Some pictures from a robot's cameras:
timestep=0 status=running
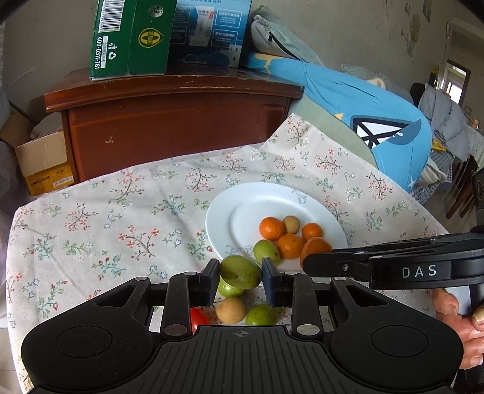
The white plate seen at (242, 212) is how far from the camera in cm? Roughly 33.4 cm
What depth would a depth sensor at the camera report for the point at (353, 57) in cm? Roughly 94.8 cm
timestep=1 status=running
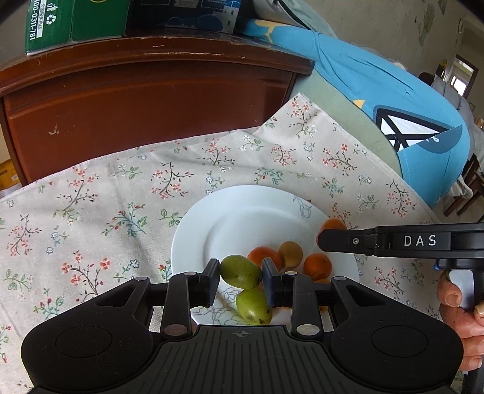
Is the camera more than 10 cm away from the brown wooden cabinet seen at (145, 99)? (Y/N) Y
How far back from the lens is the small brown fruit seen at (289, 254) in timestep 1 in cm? Roughly 21.8 cm
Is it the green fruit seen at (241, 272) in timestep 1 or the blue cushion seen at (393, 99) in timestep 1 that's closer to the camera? The green fruit
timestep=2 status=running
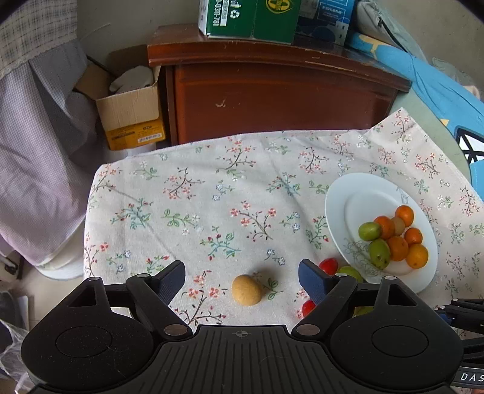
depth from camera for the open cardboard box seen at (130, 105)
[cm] Roughly 36.4 cm
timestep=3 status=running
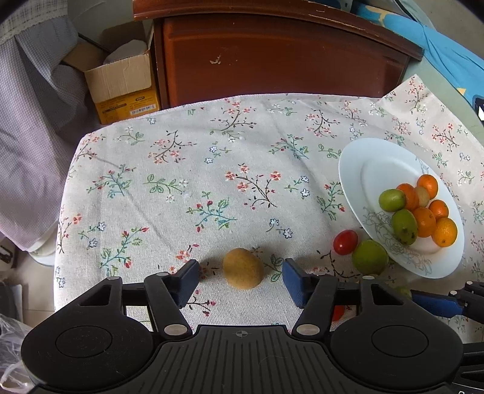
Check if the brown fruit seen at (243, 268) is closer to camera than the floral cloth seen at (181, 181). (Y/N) Y
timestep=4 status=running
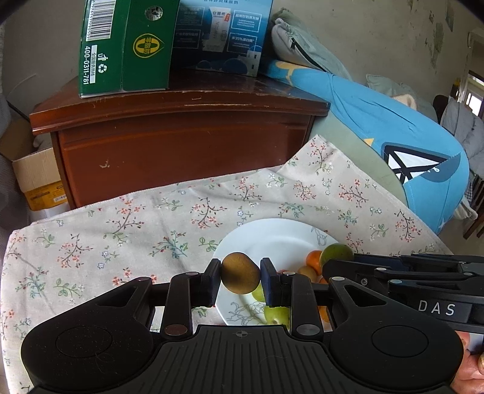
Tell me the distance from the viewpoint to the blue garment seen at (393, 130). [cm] Roughly 29.4 cm
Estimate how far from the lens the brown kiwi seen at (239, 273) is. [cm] Roughly 14.6 cm
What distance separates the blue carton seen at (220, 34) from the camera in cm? Roughly 40.7 cm
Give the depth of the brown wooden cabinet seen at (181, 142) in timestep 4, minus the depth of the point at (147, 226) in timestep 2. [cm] 6.7 cm
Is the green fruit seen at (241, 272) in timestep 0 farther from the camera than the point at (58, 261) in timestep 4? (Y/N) N
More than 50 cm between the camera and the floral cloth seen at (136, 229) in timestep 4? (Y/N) N
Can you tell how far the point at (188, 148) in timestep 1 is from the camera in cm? Roughly 33.1 cm
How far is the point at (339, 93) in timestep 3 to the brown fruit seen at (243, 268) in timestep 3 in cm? Roughly 35.4 cm
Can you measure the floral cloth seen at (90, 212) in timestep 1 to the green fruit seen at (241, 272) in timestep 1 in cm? Roughly 18.7 cm
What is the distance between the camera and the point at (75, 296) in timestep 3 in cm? Roughly 13.7 cm
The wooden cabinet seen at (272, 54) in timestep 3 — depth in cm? Roughly 25.5 cm
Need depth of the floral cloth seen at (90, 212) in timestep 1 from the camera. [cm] Roughly 21.3 cm
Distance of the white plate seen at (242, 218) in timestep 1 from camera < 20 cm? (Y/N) N
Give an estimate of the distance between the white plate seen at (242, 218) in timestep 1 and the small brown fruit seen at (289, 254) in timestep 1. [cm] Roughly 7.2 cm
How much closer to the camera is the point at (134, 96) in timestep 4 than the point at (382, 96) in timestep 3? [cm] 13.3 cm
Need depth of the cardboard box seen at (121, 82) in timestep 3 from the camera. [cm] Roughly 31.8 cm
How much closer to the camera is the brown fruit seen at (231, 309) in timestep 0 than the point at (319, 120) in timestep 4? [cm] 23.2 cm
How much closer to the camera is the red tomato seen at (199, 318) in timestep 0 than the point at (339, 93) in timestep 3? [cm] 14.3 cm
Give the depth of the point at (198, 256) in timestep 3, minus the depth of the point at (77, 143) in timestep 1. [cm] -4.5 cm
